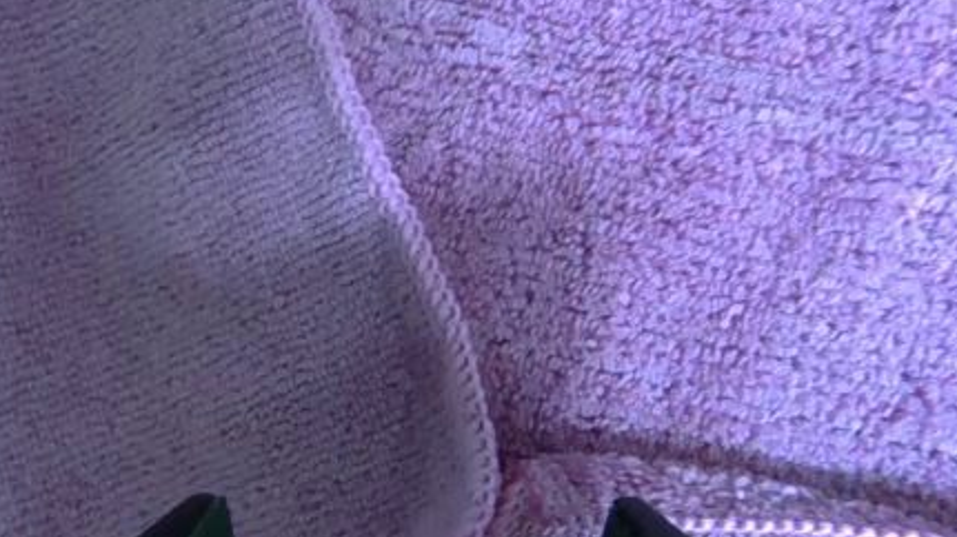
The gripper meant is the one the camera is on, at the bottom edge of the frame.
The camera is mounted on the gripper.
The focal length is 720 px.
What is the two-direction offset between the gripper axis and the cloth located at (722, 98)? Move 1.9 inches to the right and 1.9 inches up.
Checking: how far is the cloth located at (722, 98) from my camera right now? Maybe 4.3 inches.
